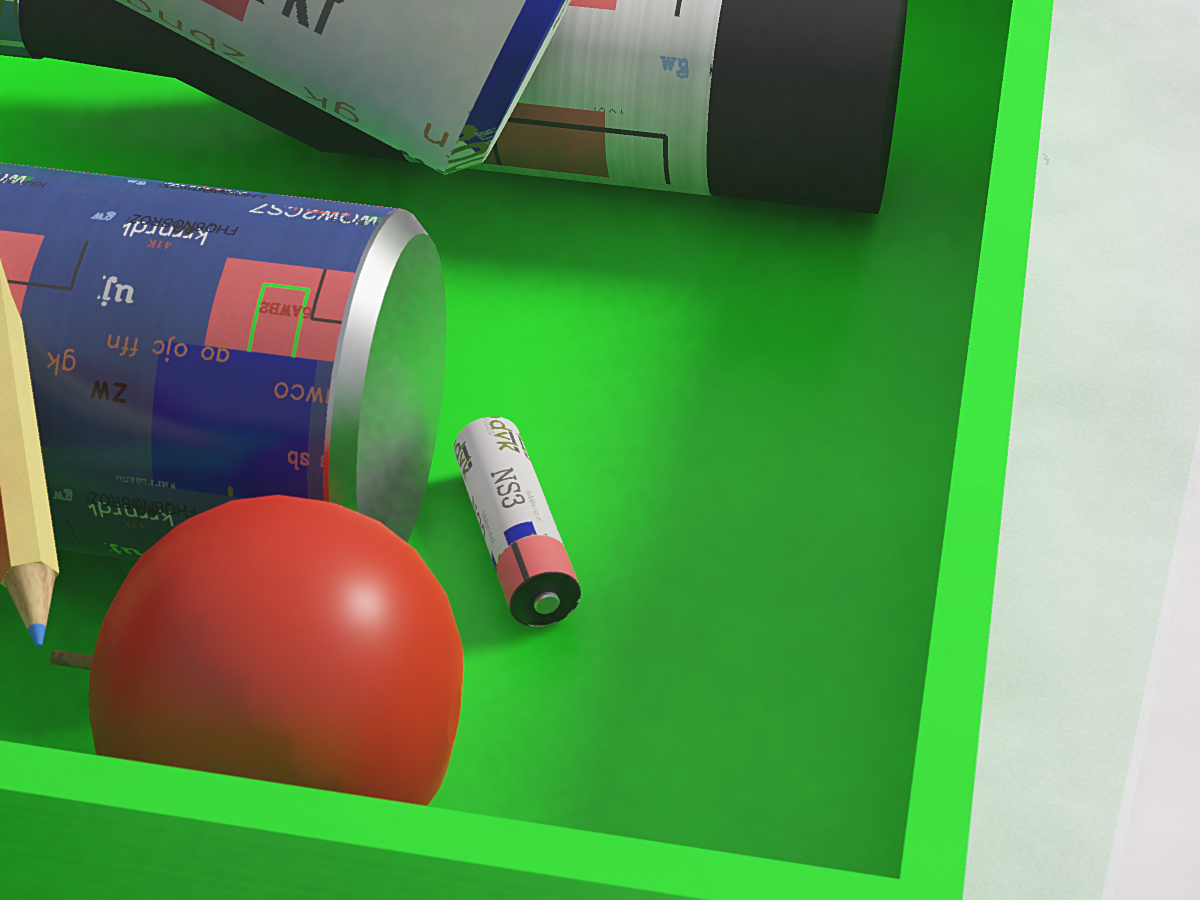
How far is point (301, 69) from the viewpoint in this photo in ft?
1.560

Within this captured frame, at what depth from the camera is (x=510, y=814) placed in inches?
16.57

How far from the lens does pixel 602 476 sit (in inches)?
19.44

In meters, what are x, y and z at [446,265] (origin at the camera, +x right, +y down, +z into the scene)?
(-0.036, -0.043, 0.553)

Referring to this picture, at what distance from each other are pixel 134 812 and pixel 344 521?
77 mm

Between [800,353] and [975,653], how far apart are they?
0.605ft

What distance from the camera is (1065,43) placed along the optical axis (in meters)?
0.641

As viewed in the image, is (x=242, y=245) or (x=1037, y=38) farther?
(x=1037, y=38)

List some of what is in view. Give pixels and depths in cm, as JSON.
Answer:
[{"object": "battery", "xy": [516, 522], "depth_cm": 46.1}]

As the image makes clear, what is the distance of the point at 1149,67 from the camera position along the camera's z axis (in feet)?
2.071

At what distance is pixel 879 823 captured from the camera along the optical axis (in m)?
0.420

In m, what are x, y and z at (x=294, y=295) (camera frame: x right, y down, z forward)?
(-0.055, -0.028, 0.422)

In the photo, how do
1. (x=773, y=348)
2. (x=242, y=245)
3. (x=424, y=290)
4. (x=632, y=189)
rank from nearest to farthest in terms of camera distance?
1. (x=242, y=245)
2. (x=424, y=290)
3. (x=773, y=348)
4. (x=632, y=189)

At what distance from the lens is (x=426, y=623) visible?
1.261 feet

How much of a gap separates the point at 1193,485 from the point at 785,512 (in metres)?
0.089

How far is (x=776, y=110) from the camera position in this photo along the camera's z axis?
535 millimetres

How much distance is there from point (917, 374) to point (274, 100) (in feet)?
0.551

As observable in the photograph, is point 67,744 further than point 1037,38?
No
